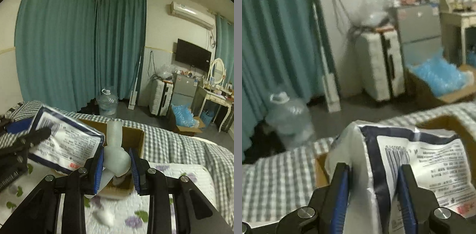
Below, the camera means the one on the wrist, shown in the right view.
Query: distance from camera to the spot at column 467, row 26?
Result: Looks like 166.5 centimeters.
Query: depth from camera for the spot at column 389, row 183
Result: 10.1 centimeters from the camera.
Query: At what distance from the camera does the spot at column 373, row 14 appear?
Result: Close to 161.4 centimeters.
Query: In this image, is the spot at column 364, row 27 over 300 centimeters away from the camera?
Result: nope
